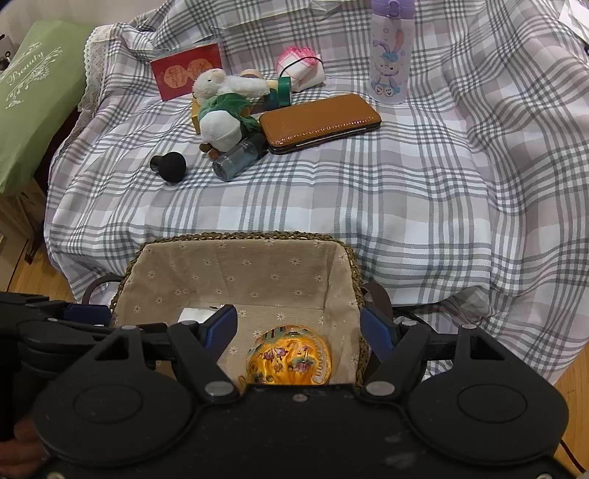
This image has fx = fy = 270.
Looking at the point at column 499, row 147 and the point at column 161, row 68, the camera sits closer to the point at column 499, row 147.
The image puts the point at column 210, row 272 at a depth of 29.2 centimetres.
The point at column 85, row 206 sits 32.6 centimetres from the camera.
